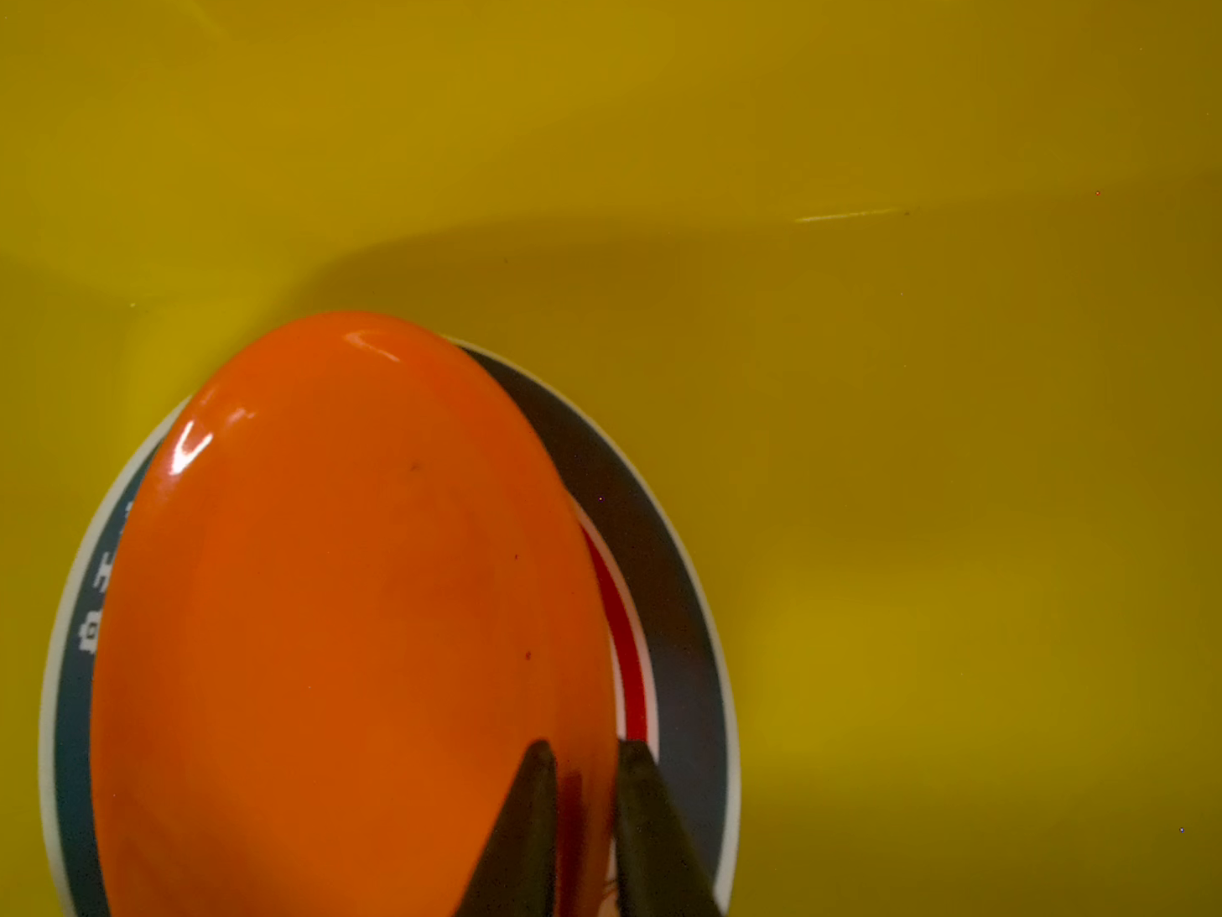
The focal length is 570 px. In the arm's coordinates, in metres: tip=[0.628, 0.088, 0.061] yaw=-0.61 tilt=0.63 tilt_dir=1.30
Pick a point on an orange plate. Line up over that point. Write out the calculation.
Orange plate: at (358, 630)
Going straight down, the gripper lands at: (571, 769)
Error right in the image ≈ -0.054 m
Error up in the image ≈ 0.016 m
Image right, in the arm's axes = (cos(yaw), sin(yaw)) = (cos(-0.61), sin(-0.61)) = (0.820, -0.573)
Image up, in the arm's axes = (-sin(yaw), cos(yaw)) = (0.573, 0.820)
Move = error right × image right + error up × image up = -0.054 × (0.820, -0.573) + 0.016 × (0.573, 0.820) = (-0.035, 0.044) m
Target = tip + move = (0.628, 0.088) + (-0.035, 0.044) = (0.593, 0.132) m
Length of the move = √((-0.035)² + 0.044²) = 0.056 m
Lined up before moving (within 0.02 m)? 0.056 ≥ 0.02, so no
